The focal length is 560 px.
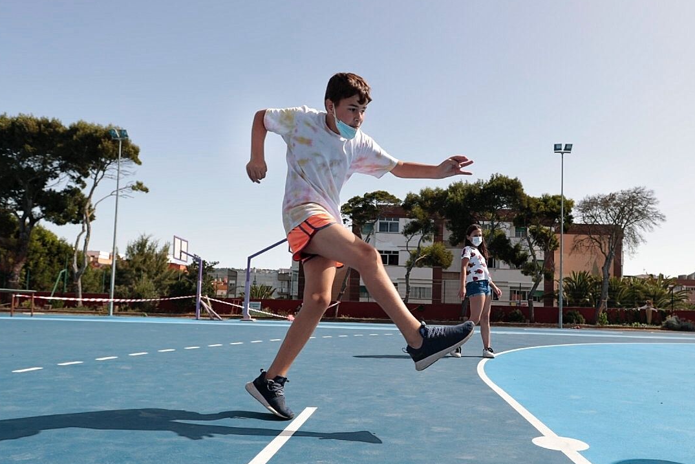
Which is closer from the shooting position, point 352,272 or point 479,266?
point 479,266

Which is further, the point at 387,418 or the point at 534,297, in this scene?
the point at 534,297

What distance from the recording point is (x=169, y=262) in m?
42.1

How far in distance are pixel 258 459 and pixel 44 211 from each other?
4585 cm

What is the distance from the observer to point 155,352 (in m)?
9.40

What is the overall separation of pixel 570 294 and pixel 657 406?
3957cm

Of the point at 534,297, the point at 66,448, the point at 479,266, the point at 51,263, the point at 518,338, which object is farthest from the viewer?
the point at 51,263

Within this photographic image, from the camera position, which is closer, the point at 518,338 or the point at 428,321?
the point at 518,338

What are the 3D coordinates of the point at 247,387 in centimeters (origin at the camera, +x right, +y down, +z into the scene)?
(-72, 113, 407)

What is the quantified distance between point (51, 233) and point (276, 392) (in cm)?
5790

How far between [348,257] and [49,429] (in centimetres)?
223

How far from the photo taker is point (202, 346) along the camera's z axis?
10822 mm

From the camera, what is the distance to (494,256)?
41.4m

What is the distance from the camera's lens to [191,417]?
415cm

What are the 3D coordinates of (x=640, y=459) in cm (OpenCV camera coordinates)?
(169, 131, 301)

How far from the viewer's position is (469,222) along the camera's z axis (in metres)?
41.8

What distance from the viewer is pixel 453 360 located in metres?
8.61

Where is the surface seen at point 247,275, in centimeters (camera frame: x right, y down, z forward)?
(-500, 225, 2901)

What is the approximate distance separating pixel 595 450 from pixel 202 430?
2523 mm

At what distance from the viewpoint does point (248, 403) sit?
4.81 metres

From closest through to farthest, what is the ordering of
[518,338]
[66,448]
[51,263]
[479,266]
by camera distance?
[66,448]
[479,266]
[518,338]
[51,263]

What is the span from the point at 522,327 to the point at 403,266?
20.2 m

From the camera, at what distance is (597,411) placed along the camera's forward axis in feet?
14.5
